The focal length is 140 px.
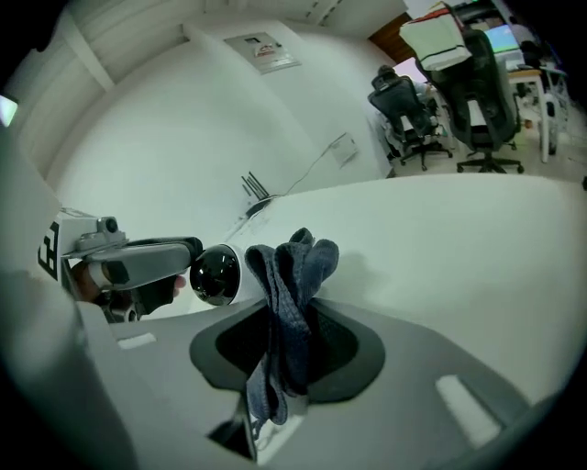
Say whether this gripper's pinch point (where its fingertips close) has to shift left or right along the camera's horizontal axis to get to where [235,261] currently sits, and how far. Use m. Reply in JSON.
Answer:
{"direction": "left", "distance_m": 0.046}

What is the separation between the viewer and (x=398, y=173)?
1363 mm

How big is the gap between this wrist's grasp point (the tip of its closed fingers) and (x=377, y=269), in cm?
9.6

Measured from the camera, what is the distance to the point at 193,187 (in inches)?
33.32

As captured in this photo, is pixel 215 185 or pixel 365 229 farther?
pixel 215 185

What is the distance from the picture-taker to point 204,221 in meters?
0.913

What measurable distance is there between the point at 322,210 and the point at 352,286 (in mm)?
200

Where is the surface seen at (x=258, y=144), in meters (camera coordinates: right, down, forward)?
(-0.252, -0.655, 0.950)

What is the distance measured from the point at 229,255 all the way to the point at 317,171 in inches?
40.29

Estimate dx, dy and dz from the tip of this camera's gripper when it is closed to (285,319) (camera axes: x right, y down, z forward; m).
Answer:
(0.003, 0.005, -0.026)

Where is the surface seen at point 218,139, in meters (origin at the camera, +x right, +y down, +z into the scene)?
(-0.530, -0.669, 0.845)

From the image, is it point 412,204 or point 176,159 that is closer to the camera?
point 412,204

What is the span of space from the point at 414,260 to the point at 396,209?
0.267 feet

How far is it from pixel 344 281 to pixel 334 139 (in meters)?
1.216

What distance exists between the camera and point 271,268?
93 millimetres

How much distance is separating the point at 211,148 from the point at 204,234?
2.079 feet

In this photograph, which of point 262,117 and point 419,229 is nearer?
point 419,229

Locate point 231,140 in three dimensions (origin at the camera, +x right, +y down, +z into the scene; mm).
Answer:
(-441, -663, 881)

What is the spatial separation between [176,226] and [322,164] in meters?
1.180

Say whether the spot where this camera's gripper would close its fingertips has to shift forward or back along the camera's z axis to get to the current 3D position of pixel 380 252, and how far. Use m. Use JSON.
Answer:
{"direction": "forward", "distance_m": 0.028}

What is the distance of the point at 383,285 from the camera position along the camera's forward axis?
0.108 m

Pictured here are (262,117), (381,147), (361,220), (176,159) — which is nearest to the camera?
(361,220)

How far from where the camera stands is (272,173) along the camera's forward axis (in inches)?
40.17

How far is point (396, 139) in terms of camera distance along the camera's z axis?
46.34 inches

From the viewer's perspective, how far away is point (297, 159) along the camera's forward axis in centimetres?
100.9

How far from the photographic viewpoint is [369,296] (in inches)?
4.34

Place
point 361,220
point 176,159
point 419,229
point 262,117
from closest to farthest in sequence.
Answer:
point 419,229 → point 361,220 → point 176,159 → point 262,117
